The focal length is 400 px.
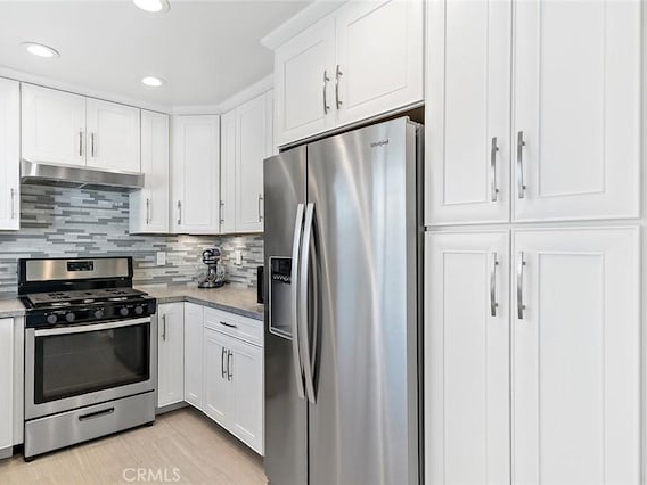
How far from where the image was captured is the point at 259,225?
2.90m

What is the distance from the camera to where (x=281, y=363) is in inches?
76.4

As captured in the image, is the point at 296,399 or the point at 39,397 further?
the point at 39,397

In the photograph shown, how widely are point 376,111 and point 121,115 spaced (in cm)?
233

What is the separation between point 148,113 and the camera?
322 cm

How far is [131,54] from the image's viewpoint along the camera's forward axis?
236cm

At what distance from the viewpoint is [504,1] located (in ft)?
4.19

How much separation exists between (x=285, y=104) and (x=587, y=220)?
4.98ft

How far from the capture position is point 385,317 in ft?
4.83

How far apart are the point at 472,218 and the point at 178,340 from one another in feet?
8.06

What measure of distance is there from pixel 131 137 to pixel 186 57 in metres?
1.00

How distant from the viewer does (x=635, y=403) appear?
1.04 meters

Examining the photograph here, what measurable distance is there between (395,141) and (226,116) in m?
2.22

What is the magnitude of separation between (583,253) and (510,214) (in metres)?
0.22

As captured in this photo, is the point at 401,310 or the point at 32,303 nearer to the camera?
the point at 401,310

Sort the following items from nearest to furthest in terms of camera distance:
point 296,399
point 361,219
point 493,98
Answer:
point 493,98 → point 361,219 → point 296,399

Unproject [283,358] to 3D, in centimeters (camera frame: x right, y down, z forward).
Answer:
(-20, 56, 193)

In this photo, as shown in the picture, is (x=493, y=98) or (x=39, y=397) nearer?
(x=493, y=98)

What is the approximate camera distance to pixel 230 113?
3222 millimetres

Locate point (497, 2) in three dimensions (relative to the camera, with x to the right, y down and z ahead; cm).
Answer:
(55, -76, 129)

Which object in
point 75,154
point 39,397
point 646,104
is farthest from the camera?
point 75,154

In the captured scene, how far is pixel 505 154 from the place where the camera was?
1.27 m

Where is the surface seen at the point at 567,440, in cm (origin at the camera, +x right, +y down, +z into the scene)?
(68, 55, 115)
